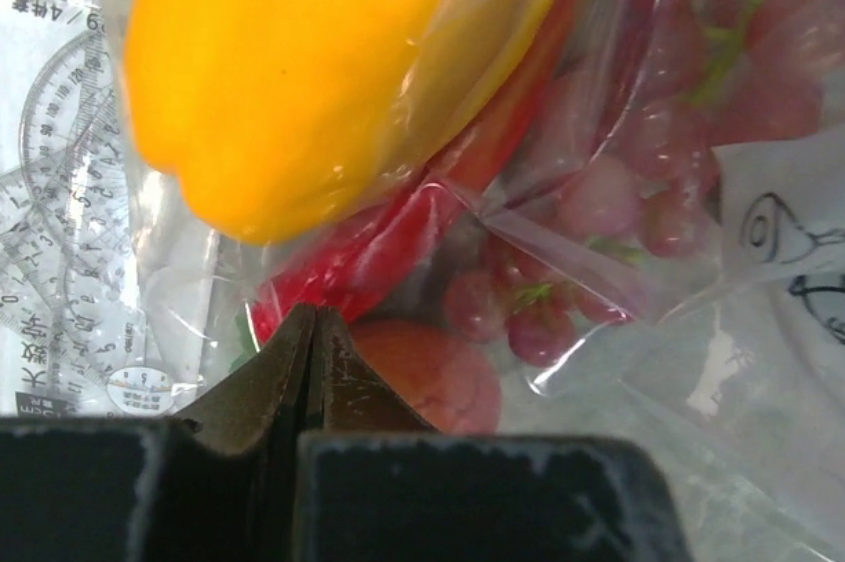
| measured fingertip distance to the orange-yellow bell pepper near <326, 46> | 3 inches |
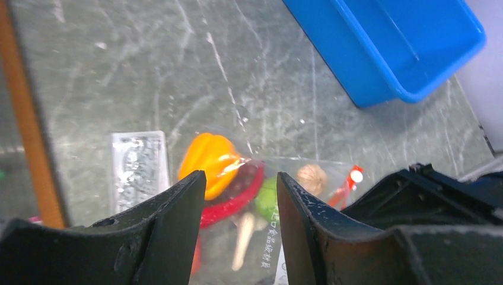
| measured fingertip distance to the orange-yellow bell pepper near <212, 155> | 8 inches |
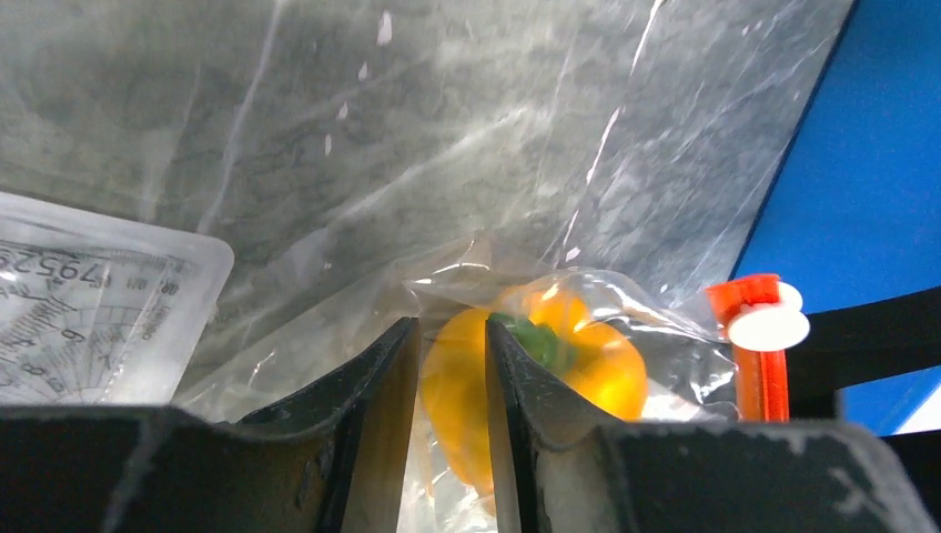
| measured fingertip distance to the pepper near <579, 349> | 2 inches |
